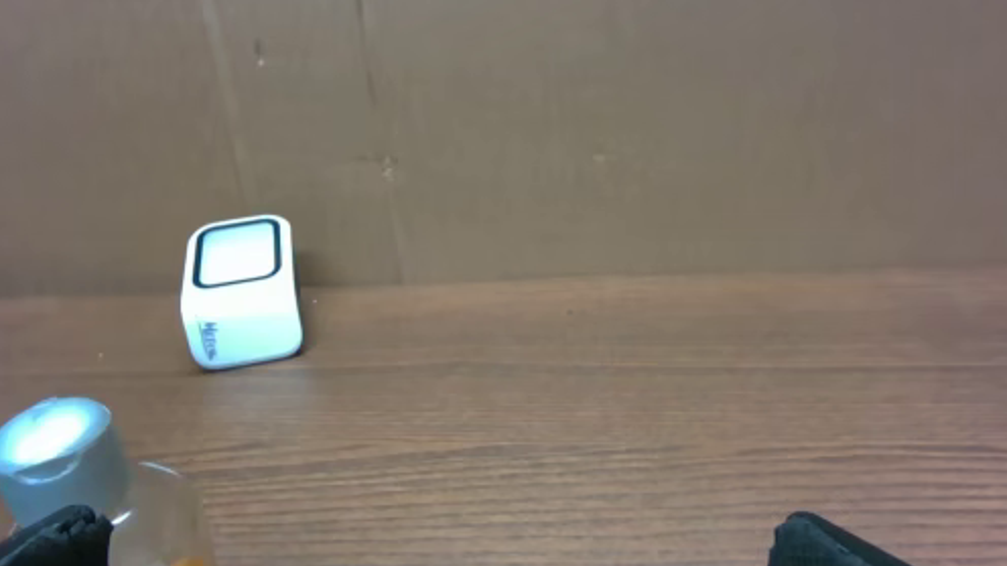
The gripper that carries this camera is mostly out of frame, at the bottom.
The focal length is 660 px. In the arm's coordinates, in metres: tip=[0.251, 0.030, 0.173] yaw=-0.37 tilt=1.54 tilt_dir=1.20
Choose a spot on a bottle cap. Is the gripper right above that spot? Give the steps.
Bottle cap: at (53, 455)
Going straight down, the gripper lands: below the picture
Offset right in the picture ≈ -0.116 m
Offset up in the picture ≈ 0.074 m
Picture right, in the arm's axes = (cos(yaw), sin(yaw)) = (cos(-0.37), sin(-0.37)) = (0.932, -0.362)
Picture up, in the arm's axes = (-sin(yaw), cos(yaw)) = (0.362, 0.932)
Move = offset right × picture right + offset up × picture up = -0.116 × (0.932, -0.362) + 0.074 × (0.362, 0.932) = (-0.081, 0.111) m
Goal = tip + move = (0.251, 0.030) + (-0.081, 0.111) = (0.170, 0.141) m
Distance to move = √((-0.081)² + 0.111²) = 0.137 m
Lined up (within 0.02 m)? 0.137 ≥ 0.02, so no
